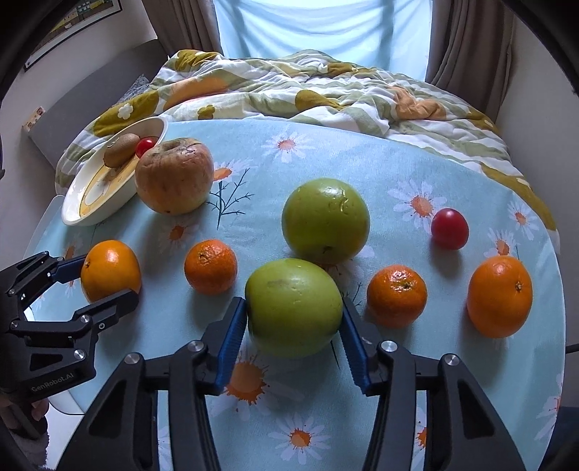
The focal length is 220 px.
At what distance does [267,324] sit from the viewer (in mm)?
97

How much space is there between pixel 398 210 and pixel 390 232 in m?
0.024

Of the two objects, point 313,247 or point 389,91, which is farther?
point 389,91

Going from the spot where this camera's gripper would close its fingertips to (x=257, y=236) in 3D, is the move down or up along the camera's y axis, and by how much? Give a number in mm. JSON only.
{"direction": "up", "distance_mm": 45}

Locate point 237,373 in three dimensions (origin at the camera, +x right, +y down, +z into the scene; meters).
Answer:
(-0.033, 0.079, 0.121)

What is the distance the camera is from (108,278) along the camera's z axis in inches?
4.57

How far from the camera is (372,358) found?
71mm

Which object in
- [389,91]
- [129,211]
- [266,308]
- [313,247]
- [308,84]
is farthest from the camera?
[308,84]

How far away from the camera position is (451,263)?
0.140 meters

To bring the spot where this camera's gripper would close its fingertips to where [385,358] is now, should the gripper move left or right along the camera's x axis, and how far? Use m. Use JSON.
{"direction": "right", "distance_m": 0.035}

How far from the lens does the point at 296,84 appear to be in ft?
1.915

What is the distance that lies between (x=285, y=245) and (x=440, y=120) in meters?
0.756

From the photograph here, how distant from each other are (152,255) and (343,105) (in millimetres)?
681

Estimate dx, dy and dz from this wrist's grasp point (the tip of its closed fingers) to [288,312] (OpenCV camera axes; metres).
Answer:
(-0.002, -0.008, -0.034)

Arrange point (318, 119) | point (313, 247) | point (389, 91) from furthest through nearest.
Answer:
point (389, 91), point (318, 119), point (313, 247)

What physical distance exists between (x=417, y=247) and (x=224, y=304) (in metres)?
0.147

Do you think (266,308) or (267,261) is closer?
(266,308)

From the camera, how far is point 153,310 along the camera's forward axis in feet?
0.477

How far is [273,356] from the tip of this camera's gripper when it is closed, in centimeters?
3.3

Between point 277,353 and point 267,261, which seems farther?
point 267,261

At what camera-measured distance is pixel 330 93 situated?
25.20 inches

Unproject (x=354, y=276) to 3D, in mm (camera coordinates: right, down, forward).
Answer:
(43, 19, 145)

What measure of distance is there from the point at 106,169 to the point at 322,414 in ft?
1.368

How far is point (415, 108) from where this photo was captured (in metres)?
0.530

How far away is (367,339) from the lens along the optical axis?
0.081 meters

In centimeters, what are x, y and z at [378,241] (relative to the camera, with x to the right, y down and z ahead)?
(6.6, -0.5, 15.6)

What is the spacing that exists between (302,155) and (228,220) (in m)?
0.098
